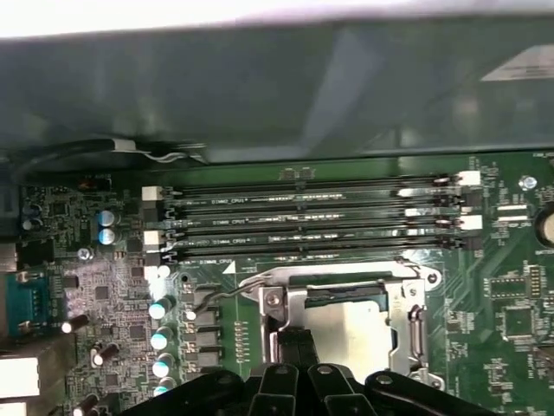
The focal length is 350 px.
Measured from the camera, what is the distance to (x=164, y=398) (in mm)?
95

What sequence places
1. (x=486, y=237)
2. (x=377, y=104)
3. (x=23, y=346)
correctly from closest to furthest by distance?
(x=377, y=104) → (x=23, y=346) → (x=486, y=237)

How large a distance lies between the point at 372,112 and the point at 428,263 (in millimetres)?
108

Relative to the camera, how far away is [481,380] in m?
0.177

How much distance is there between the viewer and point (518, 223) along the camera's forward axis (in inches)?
6.93

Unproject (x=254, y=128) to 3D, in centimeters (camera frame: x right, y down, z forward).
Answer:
(-0.7, -2.7, 11.3)

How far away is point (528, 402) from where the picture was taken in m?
0.178

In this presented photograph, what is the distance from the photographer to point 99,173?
0.167 m

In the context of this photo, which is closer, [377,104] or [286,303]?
[377,104]

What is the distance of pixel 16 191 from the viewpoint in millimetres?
169

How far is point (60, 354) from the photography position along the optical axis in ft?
0.535

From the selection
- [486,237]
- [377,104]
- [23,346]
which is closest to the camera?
[377,104]

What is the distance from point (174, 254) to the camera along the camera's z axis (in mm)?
161

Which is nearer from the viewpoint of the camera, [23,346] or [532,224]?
[23,346]

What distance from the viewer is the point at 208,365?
0.553 feet

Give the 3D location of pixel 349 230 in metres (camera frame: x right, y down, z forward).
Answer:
(0.037, 0.009, 0.173)

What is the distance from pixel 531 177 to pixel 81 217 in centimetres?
23.2

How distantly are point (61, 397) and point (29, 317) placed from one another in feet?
0.143

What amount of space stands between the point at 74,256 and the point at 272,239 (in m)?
0.101

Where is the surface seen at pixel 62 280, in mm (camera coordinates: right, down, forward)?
(-108, 35, 173)

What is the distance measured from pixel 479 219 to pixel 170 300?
154 millimetres

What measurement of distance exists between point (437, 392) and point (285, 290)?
3.26 inches
